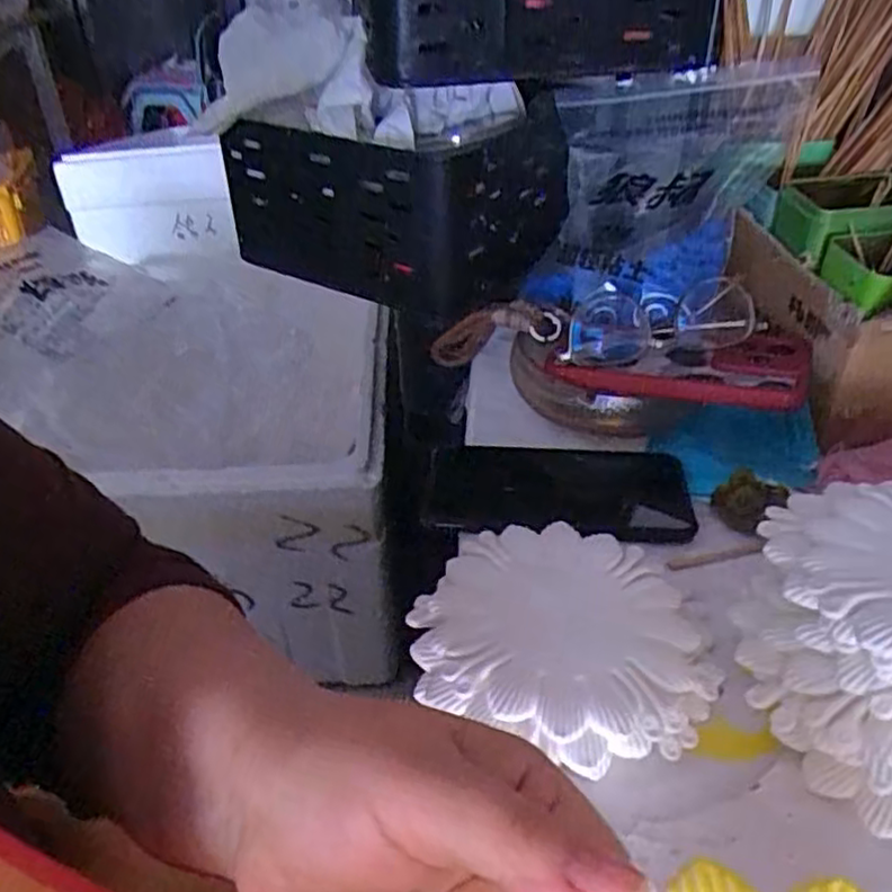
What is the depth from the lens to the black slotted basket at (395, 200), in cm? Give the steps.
Edges: (236, 232), (568, 200)
Physical size across the line of sight ≈ 30.3 cm
Apparent size = √((568 - 236)² + (232 - 200)²) = 334 px
Focal length ≈ 760 px
Depth = focal length · physical size / apparent size = 760 · 30.3 / 334 = 68.9 cm
